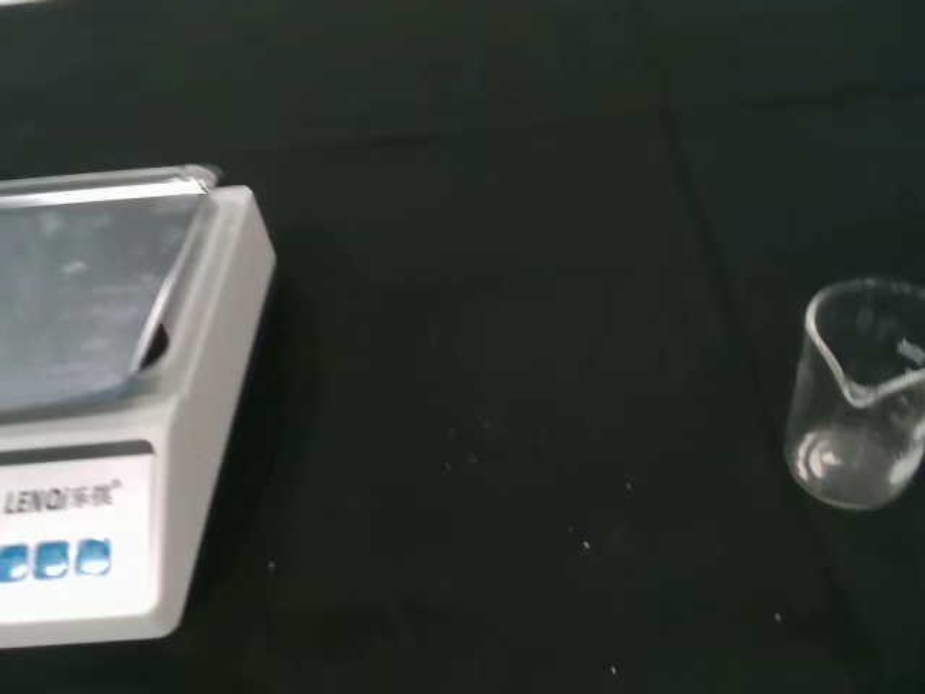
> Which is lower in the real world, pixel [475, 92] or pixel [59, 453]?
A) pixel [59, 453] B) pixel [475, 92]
B)
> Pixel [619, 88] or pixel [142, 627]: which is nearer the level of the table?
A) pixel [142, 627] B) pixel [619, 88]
B)
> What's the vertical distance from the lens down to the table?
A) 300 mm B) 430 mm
A)
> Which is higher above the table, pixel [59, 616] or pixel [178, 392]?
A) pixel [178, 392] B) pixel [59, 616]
A)
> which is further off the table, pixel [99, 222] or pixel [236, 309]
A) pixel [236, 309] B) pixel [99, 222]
B)
